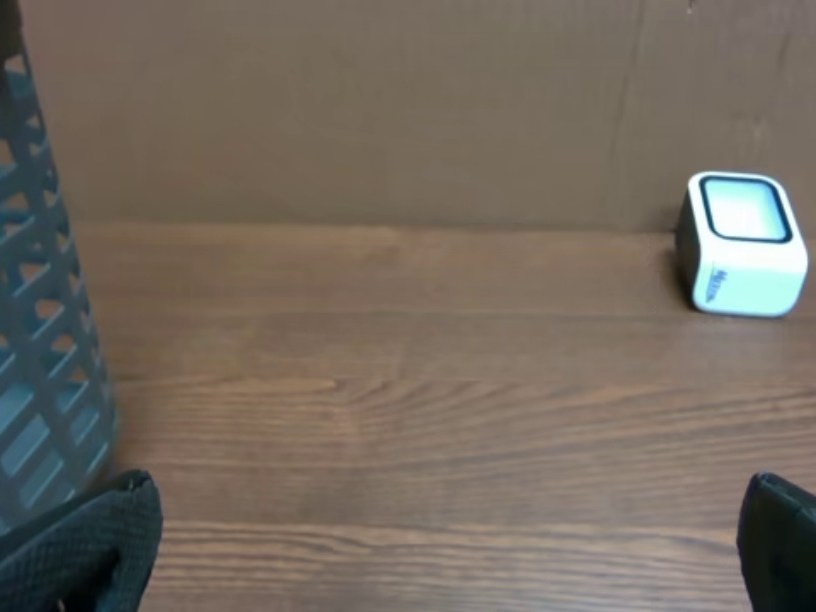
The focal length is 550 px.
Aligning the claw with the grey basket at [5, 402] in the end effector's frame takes 17.7 cm to the left and 5.9 cm down.
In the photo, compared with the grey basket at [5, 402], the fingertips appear lower.
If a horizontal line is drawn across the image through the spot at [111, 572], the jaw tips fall above it.
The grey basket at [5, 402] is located 21.6 cm from the end effector's fingertips.
